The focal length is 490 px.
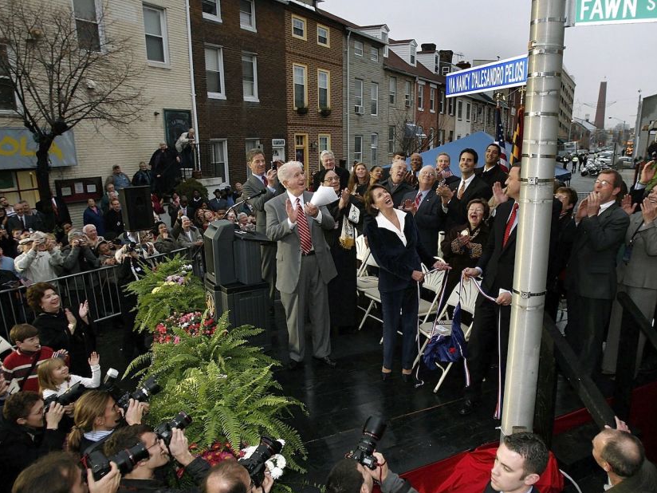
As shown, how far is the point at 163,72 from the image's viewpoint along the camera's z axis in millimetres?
17332

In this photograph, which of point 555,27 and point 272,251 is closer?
point 555,27

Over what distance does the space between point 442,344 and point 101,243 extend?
5.54 m

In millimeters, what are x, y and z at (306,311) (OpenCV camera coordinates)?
(-242, 787, 5879)

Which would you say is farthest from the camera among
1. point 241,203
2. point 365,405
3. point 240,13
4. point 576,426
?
point 240,13

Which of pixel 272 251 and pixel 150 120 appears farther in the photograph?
pixel 150 120

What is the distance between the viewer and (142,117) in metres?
16.5

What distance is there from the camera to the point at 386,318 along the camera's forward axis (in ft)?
16.7

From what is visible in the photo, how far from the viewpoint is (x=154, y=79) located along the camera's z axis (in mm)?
17001

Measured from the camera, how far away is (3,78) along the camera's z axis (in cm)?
1301

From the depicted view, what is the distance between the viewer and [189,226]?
30.5 feet

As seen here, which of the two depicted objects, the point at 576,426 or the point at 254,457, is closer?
the point at 254,457

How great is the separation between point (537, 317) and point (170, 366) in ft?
9.69

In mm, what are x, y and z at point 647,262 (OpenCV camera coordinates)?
(3199, 161, 4581)

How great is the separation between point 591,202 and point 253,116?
1850 cm

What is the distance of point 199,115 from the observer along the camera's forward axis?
18.7 m

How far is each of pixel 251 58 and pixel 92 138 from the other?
8364 mm

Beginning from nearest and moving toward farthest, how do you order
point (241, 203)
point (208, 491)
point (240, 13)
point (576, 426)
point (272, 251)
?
point (208, 491) < point (576, 426) < point (272, 251) < point (241, 203) < point (240, 13)

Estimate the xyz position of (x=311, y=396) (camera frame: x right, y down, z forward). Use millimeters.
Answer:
(-158, 1502, 4855)

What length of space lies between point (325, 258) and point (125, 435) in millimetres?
3007

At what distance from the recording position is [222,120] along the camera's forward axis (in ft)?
64.7

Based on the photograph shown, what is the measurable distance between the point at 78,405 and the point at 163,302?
213 cm

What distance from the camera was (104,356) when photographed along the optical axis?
6.58m
